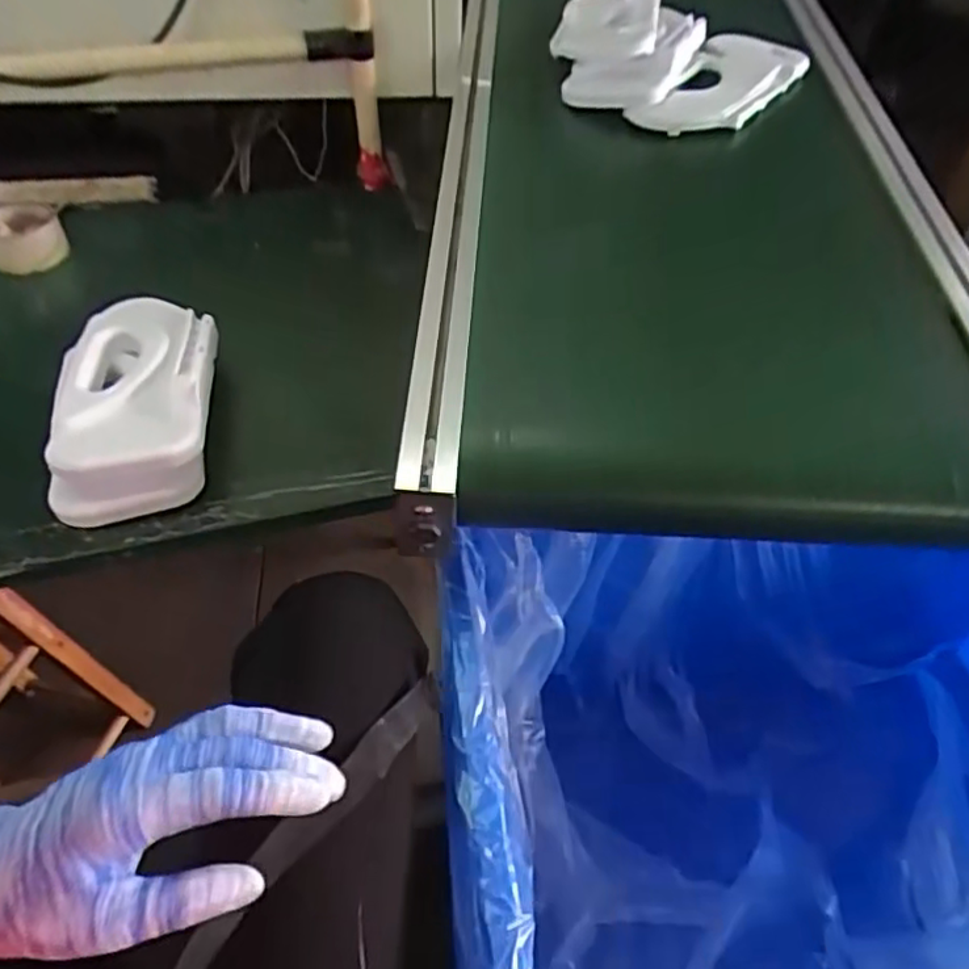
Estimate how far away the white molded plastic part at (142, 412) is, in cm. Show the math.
Edges: (130, 298), (130, 519)
True span ≈ 19.6 cm
Apparent span = 519 - 298 = 221 px
Focal length ≈ 750 px
Depth = focal length * true span / apparent span = 750 * 19.6 / 221 = 66.5 cm
